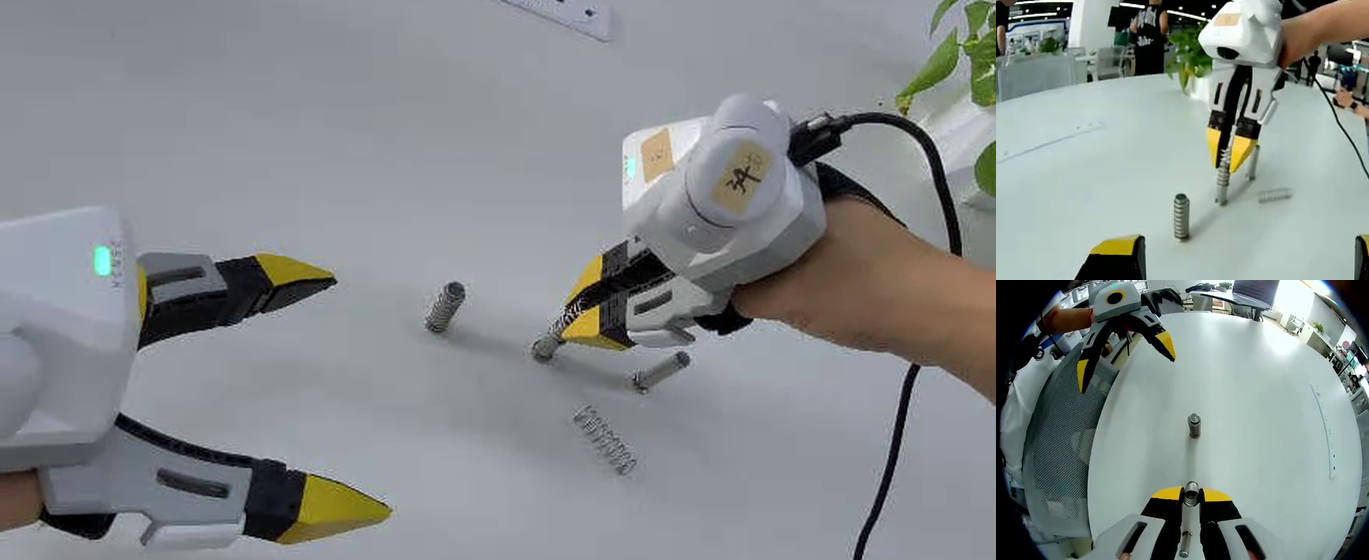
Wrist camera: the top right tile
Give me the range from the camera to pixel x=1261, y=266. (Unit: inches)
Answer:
7.5 inches
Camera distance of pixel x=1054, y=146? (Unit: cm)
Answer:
41.7 centimeters
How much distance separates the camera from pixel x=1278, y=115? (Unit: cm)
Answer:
69.6 centimeters
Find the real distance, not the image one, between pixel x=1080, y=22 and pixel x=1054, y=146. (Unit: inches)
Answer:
226.8 inches
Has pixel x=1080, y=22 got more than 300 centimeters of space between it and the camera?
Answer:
yes
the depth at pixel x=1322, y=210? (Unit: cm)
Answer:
26.4 centimeters
